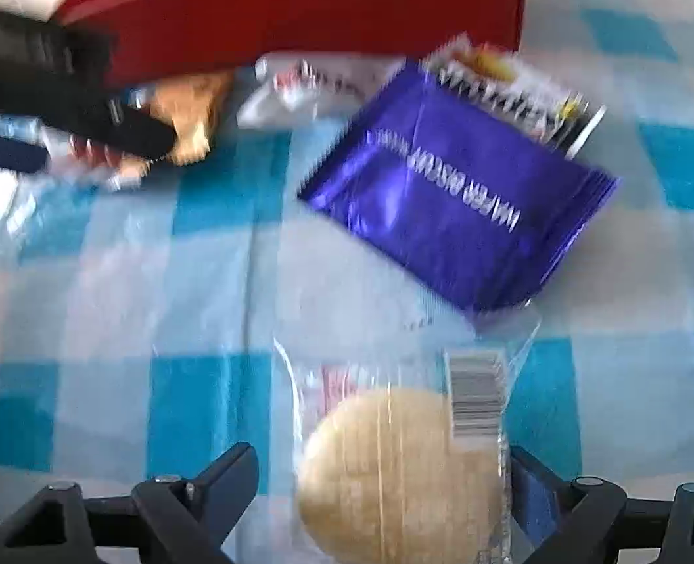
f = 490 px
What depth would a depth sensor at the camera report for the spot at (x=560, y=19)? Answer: Around 24.6 cm.
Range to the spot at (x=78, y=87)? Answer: It's about 9.7 cm away.
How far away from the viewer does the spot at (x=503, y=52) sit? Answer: Depth: 22.3 cm.
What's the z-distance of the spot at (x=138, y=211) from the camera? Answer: Its depth is about 22.9 cm.
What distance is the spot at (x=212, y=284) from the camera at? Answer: The spot at (x=212, y=284) sits about 20.2 cm away.
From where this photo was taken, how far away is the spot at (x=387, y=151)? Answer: 19.1 cm or so.
